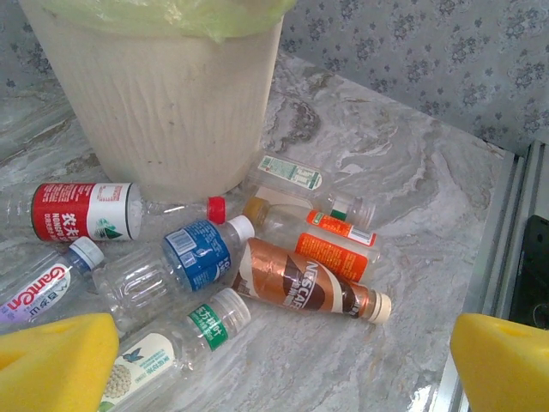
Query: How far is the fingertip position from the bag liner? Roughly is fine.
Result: 22cm
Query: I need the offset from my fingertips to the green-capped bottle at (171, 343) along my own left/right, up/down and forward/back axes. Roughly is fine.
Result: Left: 9cm; down: 15cm; forward: 13cm
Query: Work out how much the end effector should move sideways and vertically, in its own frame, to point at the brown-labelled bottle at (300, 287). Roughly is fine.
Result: Right: 2cm; down: 14cm
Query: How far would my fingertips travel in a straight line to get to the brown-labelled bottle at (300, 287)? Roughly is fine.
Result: 23cm
